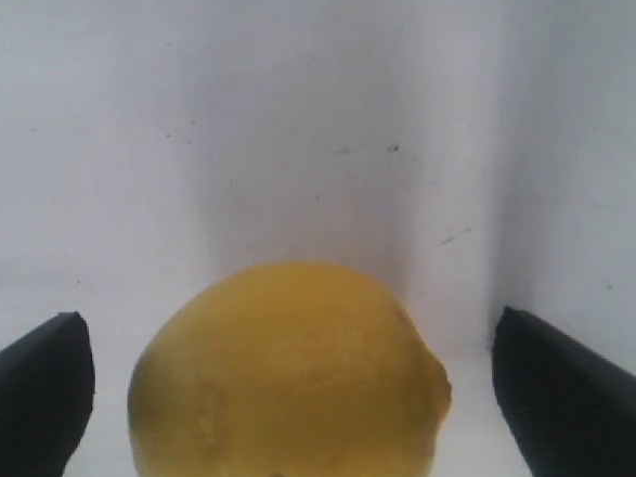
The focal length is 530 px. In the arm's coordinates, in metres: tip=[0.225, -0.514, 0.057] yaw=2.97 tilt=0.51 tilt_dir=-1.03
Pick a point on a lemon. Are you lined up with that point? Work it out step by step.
Lemon: pixel (289, 383)
Where the gripper would land: (295, 349)
Error right in the picture ≈ 0.009 m
Error up in the picture ≈ 0.002 m
Picture right, in the arm's axes = (cos(yaw), sin(yaw)) = (cos(2.97), sin(2.97)) = (-0.985, 0.171)
Picture up, in the arm's axes = (-sin(yaw), cos(yaw)) = (-0.171, -0.985)
Move = error right × picture right + error up × picture up = 0.009 × (-0.985, 0.171) + 0.002 × (-0.171, -0.985) = (-0.009, 0.000) m
New position = tip + move = (0.225, -0.514) + (-0.009, 0.000) = (0.216, -0.514) m
Distance to move = √((-0.009)² + 0.000²) = 0.009 m
Lined up (within 0.02 m)? 0.009 < 0.02, so yes
